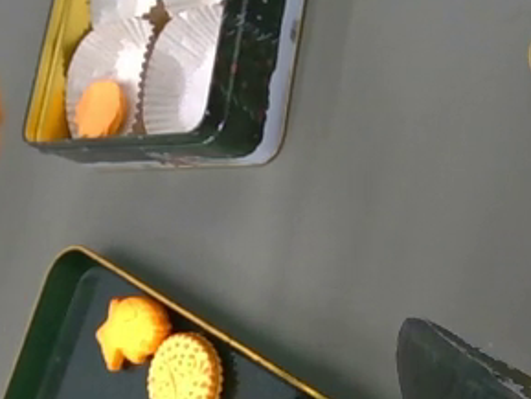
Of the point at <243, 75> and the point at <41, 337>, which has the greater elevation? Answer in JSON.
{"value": "point at <243, 75>"}

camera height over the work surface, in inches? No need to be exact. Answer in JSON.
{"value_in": 11}

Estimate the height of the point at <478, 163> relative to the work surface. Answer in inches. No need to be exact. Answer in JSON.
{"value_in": 0}

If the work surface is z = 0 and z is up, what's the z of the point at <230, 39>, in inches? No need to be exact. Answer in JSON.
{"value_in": 2}

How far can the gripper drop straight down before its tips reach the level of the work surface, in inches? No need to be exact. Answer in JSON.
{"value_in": 7}

